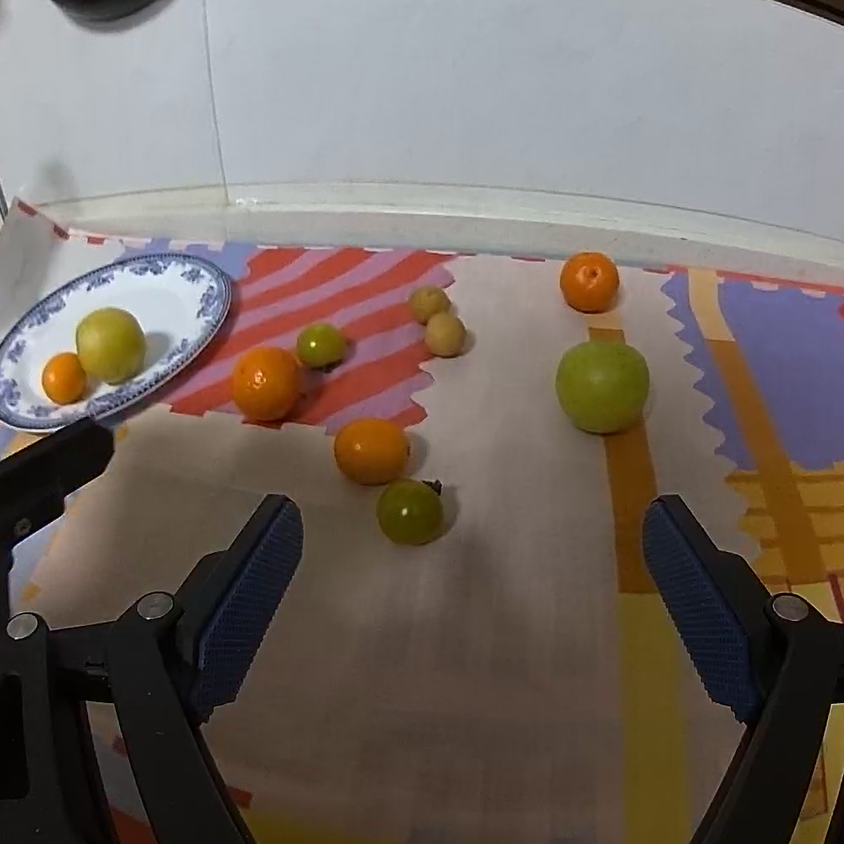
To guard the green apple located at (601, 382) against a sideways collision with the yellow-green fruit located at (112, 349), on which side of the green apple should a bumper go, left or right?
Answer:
left
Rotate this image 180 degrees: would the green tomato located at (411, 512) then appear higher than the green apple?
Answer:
yes
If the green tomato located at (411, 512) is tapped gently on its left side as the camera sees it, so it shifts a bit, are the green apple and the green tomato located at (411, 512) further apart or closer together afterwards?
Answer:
closer together
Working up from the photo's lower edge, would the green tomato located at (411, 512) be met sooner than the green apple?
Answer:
yes
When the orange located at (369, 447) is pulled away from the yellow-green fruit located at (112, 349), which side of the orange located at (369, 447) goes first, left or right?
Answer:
right
